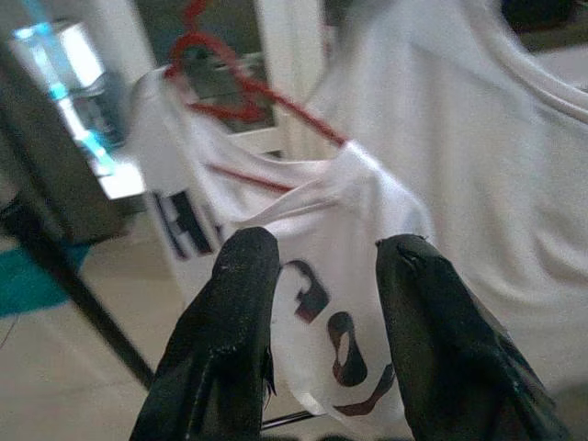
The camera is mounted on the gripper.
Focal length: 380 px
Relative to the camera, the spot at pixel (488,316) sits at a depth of 0.063 meters.
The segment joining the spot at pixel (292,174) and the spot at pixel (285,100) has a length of 0.063 meters.
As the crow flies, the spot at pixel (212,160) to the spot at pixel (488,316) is 0.280 meters.
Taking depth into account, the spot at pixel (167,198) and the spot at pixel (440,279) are 0.333 meters apart.
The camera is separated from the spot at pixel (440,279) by 0.072 meters.
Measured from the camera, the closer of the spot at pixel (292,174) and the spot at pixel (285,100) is the spot at pixel (285,100).
